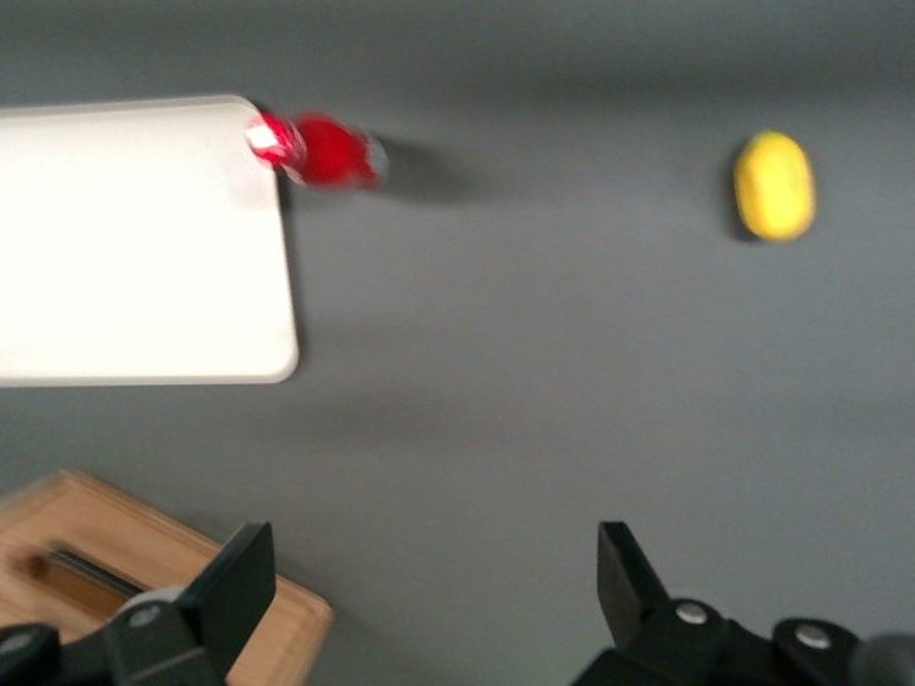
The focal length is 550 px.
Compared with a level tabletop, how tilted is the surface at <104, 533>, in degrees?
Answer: 85 deg
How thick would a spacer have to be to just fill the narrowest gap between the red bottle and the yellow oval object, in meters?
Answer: 0.293 meters
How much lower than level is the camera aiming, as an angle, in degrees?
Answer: 74 deg
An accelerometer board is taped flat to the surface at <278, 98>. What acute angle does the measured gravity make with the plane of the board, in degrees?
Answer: 90 deg
